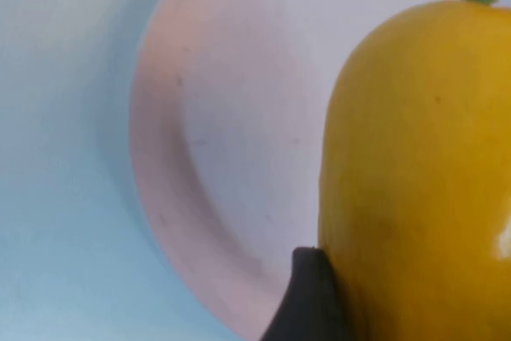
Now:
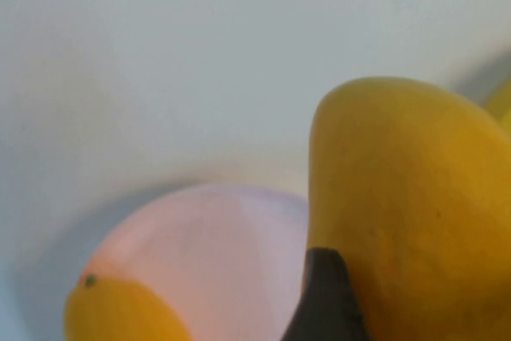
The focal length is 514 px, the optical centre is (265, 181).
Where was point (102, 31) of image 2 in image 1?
out of view
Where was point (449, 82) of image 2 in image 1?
out of view
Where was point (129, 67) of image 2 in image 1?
out of view
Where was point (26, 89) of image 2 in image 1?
out of view
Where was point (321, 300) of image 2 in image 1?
on the gripper
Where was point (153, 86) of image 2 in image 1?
out of view
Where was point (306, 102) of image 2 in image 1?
out of view
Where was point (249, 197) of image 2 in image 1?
out of view
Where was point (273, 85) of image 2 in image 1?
out of view
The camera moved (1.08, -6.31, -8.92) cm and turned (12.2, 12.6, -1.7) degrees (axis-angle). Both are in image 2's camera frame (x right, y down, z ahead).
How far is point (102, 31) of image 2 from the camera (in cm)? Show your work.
Match in image 1: out of view, so can't triangulate
Depth ~ 29.2 cm
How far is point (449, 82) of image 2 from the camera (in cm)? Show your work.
Match in image 1: out of view, so can't triangulate
Depth ~ 29.3 cm
